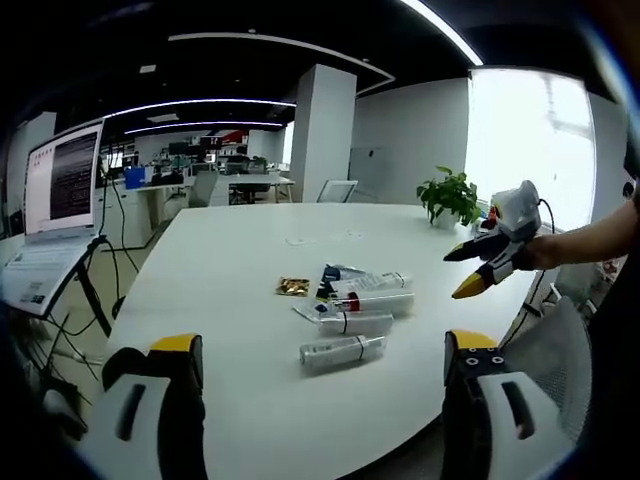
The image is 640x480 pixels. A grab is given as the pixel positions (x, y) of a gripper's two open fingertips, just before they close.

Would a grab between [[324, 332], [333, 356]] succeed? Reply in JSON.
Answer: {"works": false, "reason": "finger_hits_object"}

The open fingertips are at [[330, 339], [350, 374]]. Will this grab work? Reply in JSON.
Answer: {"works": true}

